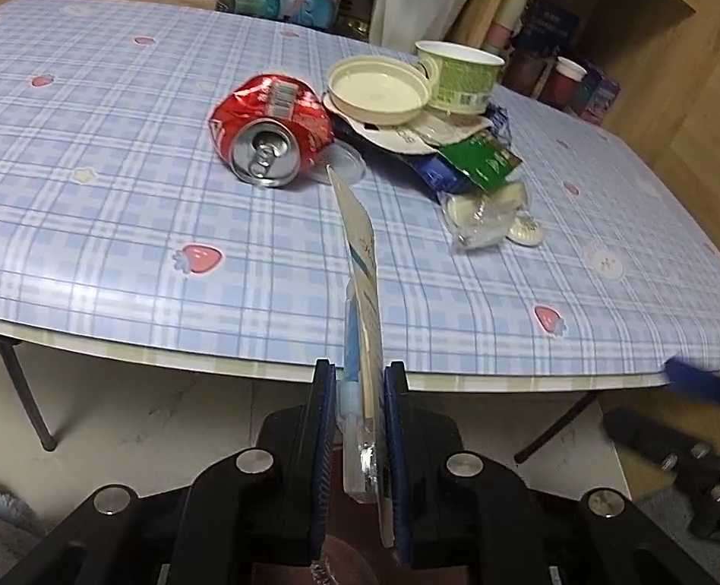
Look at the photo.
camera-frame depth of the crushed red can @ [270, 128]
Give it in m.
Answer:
Maybe 0.309 m.
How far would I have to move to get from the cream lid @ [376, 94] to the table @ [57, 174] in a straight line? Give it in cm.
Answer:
It's about 27.8 cm.
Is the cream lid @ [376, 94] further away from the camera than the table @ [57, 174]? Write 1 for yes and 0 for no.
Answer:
1
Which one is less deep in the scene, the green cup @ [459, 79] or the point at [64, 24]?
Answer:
Should be the green cup @ [459, 79].
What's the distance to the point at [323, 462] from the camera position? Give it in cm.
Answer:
The camera is 8.3 cm from the point at [323, 462].
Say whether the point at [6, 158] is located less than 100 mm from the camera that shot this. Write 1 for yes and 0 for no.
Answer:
0
